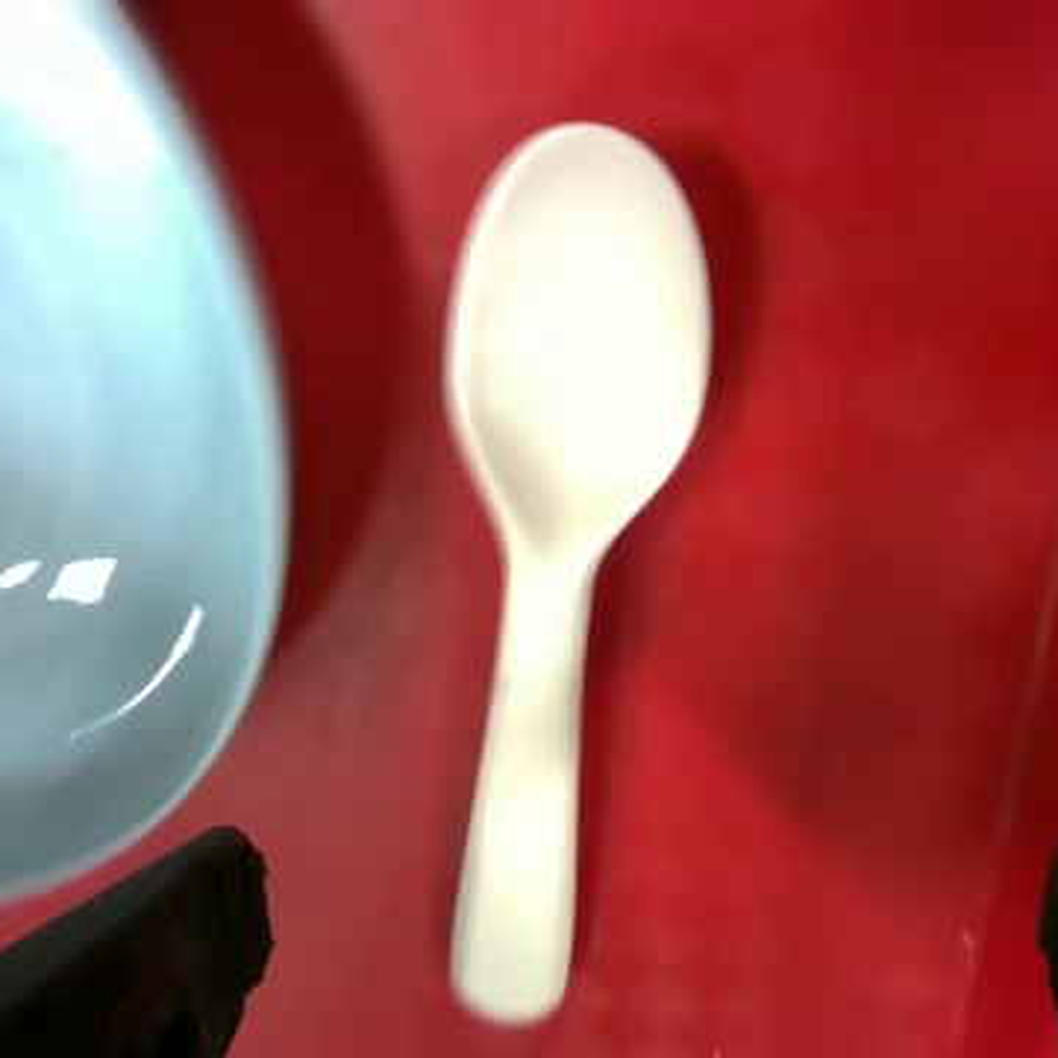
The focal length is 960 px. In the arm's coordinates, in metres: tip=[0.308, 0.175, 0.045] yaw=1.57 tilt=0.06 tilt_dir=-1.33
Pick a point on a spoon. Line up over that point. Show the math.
Spoon: pixel (574, 442)
Where the gripper would land: (671, 608)
Error right in the picture ≈ -0.012 m
Error up in the picture ≈ 0.030 m
Picture right, in the arm's axes = (cos(yaw), sin(yaw)) = (cos(1.57), sin(1.57)) = (0.001, 1.000)
Picture up, in the arm's axes = (-sin(yaw), cos(yaw)) = (-1.000, 0.001)
Move = error right × picture right + error up × picture up = -0.012 × (0.001, 1.000) + 0.030 × (-1.000, 0.001) = (-0.030, -0.012) m
Goal = tip + move = (0.308, 0.175) + (-0.030, -0.012) = (0.278, 0.163) m
Length of the move = √((-0.030)² + (-0.012)²) = 0.032 m
Lined up before moving (within 0.02 m)? 0.032 ≥ 0.02, so no
